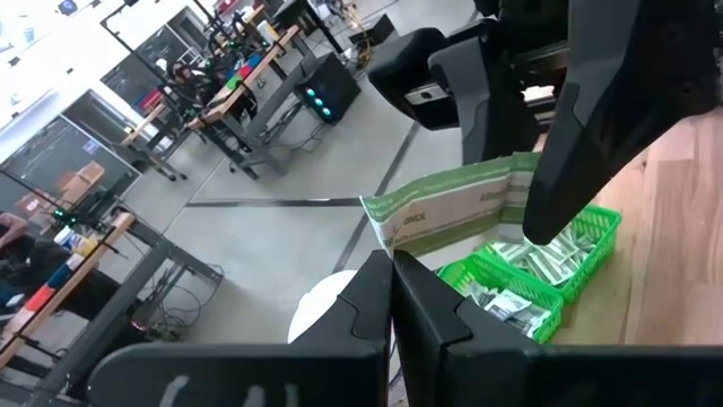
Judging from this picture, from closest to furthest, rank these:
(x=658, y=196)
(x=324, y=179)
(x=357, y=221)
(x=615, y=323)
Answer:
(x=615, y=323)
(x=658, y=196)
(x=357, y=221)
(x=324, y=179)

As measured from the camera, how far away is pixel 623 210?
1.471 ft

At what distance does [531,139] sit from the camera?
16.0 centimetres

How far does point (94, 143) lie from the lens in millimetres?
4746

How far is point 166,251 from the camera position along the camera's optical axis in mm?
2693

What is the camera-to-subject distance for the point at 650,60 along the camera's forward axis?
110mm

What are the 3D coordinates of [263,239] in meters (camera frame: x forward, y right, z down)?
(2.997, -0.818, 0.266)

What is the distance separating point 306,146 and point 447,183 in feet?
12.146

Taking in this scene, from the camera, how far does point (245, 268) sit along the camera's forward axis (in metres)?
2.855

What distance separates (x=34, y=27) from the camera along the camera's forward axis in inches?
165.97

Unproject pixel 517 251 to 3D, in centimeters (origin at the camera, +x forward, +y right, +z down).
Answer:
(44.7, 18.9, 5.5)

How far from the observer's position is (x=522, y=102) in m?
0.158

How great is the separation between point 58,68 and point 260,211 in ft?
11.234

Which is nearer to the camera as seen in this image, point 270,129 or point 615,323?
point 615,323

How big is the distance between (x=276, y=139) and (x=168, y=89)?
113.8 centimetres

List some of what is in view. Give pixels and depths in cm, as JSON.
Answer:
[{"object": "long green-and-white strip packet", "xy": [475, 204], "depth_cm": 11.9}]

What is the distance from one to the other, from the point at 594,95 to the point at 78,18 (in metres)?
6.048

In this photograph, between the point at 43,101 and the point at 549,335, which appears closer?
the point at 549,335
